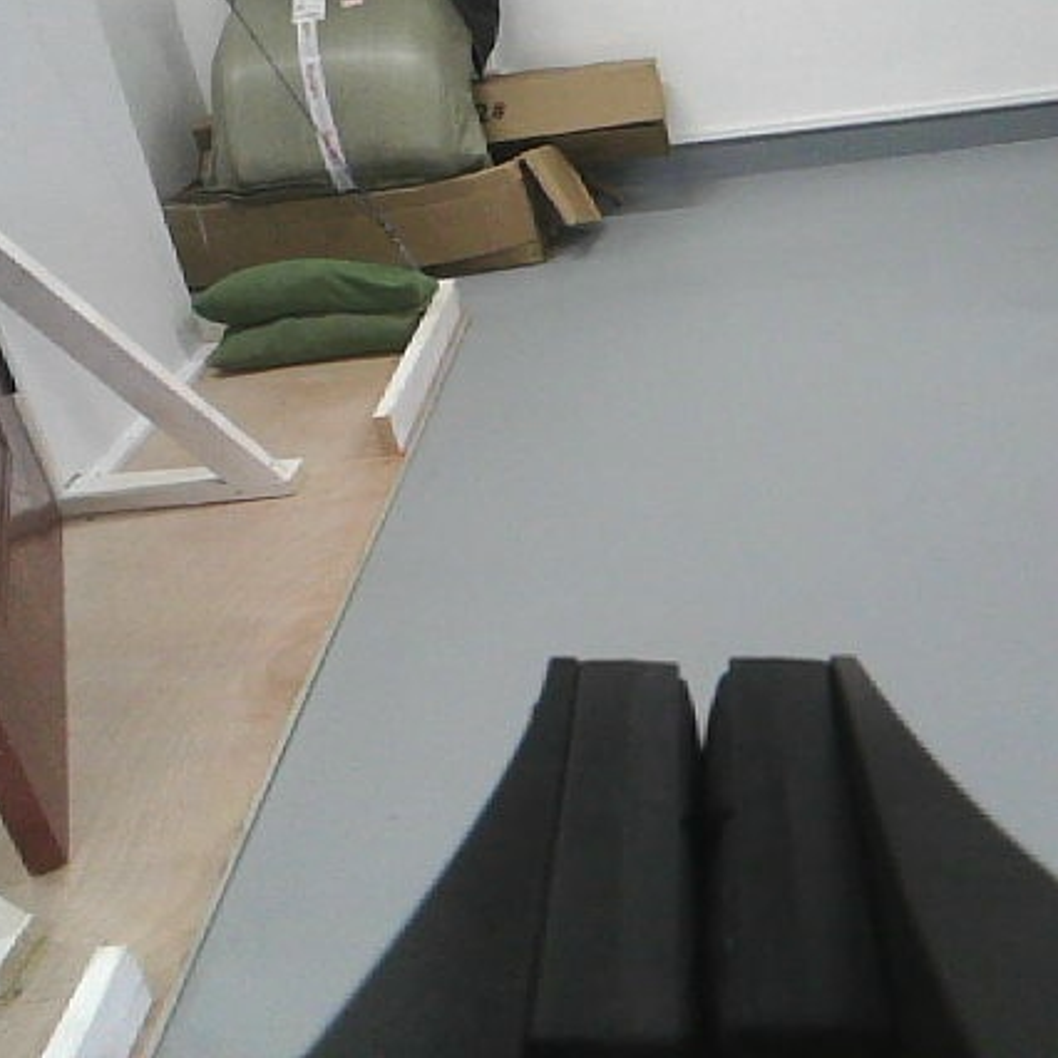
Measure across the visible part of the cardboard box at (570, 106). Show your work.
Physical span ≈ 23.0 cm
Edge pixels: (566, 69), (577, 163)
Span in the image = √((577 − 566)² + (163 − 69)²) = 95 px
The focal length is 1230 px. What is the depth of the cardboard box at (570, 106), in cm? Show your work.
Depth = focal length × physical span / span in the image = 1230 × 23.0 / 95 = 297.8 cm
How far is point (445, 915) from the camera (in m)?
0.096
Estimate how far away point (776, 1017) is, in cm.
9.1
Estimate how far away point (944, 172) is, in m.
3.251
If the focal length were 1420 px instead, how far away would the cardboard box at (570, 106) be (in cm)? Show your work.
Depth = focal length × physical span / span in the image = 1420 × 23.0 / 95 = 343.8 cm
